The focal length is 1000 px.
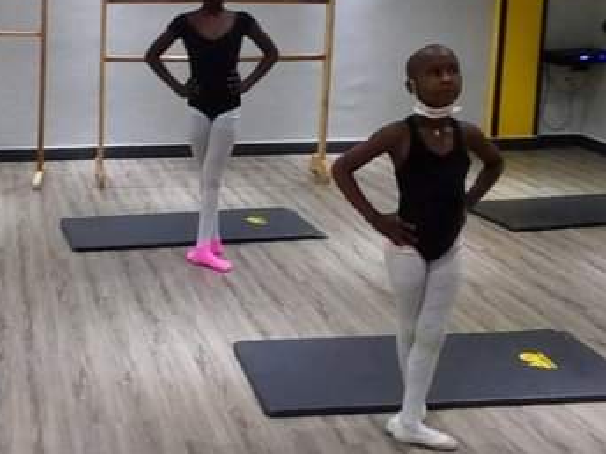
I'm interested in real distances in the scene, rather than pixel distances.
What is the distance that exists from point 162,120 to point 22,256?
8.51 feet

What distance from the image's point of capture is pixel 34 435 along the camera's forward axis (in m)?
3.10

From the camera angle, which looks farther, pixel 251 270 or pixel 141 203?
pixel 141 203

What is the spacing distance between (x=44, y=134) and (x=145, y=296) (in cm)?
302

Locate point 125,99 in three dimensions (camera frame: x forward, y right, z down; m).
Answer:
(7.16, -1.29, -0.93)

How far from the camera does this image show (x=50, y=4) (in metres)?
6.83

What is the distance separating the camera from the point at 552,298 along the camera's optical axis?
15.4 feet

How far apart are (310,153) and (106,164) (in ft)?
5.30

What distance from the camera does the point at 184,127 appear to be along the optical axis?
7.43 m

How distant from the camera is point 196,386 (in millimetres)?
3550

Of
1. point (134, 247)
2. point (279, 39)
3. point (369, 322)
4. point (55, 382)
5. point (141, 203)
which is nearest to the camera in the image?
point (55, 382)

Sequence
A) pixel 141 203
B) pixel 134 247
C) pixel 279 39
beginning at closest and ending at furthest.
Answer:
pixel 134 247 → pixel 141 203 → pixel 279 39

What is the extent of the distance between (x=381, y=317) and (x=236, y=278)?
2.55ft

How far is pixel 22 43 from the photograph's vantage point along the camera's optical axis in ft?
22.5

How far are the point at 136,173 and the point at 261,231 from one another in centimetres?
168

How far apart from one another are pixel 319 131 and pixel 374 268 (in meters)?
2.12

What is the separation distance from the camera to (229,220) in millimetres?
5666

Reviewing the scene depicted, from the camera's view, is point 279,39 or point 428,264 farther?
point 279,39

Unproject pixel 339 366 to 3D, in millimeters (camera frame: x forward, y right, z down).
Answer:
(3737, 127, 511)

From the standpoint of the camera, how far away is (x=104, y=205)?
595 centimetres

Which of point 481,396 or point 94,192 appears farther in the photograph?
point 94,192

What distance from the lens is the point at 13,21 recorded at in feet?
22.2

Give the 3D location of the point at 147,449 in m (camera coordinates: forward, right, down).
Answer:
(3.08, -0.48, 0.69)
